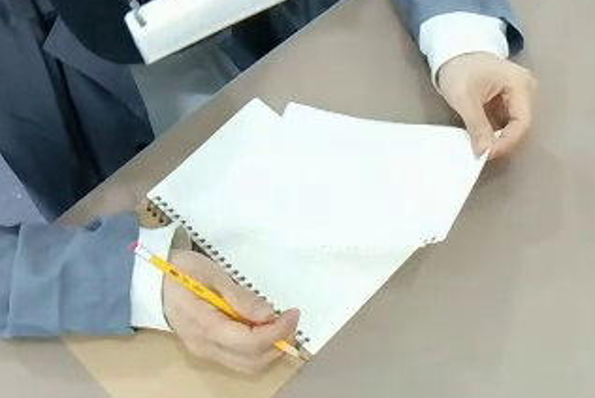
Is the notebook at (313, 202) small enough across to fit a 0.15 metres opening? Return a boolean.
False

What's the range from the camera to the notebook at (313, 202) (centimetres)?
59.1

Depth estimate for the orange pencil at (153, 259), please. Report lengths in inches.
20.9

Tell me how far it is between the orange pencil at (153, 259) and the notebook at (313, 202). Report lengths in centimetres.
15.1

